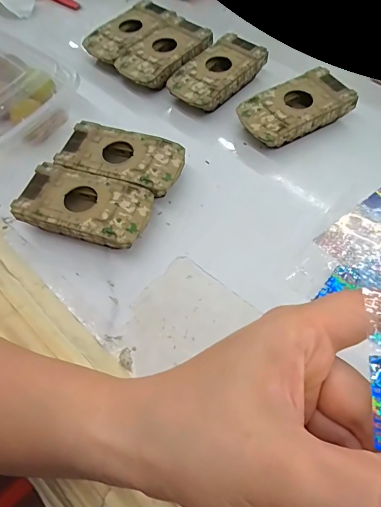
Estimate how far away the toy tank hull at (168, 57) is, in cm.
38.0
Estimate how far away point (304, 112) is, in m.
0.320
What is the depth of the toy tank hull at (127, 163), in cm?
31.0
